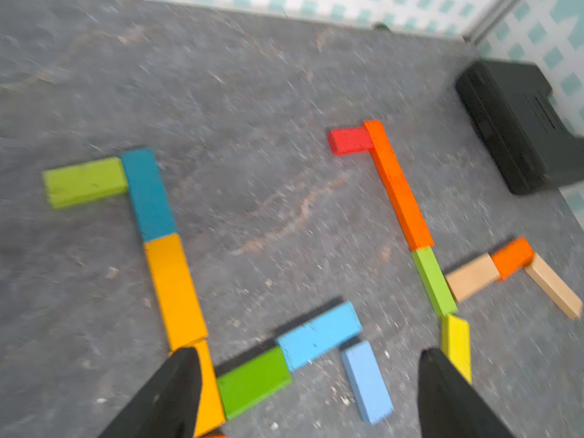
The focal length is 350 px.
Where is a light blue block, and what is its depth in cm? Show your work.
Location: (307, 342)
Edge pixels: (284, 355), (357, 316)
Size in the image = √((357 - 284)² + (355 - 316)²) = 83 px
Actual size ≈ 8.3 cm
Distance from the camera = focal length × actual size / size in the image = 350 × 8.3 / 83 = 35.0 cm
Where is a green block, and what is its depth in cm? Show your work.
Location: (255, 381)
Edge pixels: (221, 400), (286, 365)
Size in the image = √((286 - 221)² + (400 - 365)²) = 74 px
Actual size ≈ 5.8 cm
Distance from the camera = focal length × actual size / size in the image = 350 × 5.8 / 74 = 27.4 cm
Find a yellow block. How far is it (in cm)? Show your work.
Location: (165, 253)
Edge pixels: (157, 296), (193, 287)
Size in the image = √((193 - 157)² + (296 - 287)²) = 37 px
Actual size ≈ 3.0 cm
Distance from the camera = focal length × actual size / size in the image = 350 × 3.0 / 37 = 28.4 cm
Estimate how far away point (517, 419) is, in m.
0.388
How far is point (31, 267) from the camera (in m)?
0.282
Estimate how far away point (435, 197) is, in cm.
50.3
